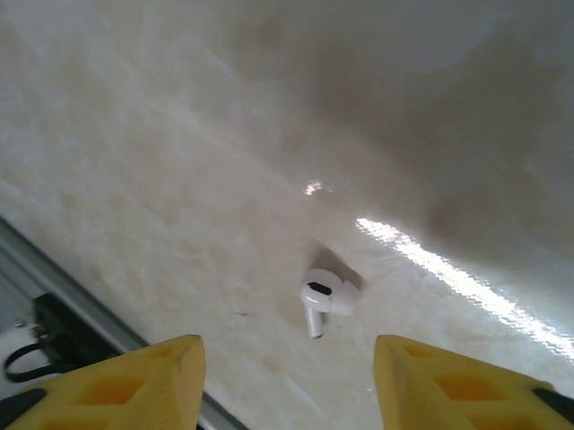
For alignment with the white plastic earbud at 326,293, would you move the gripper left or right?
right

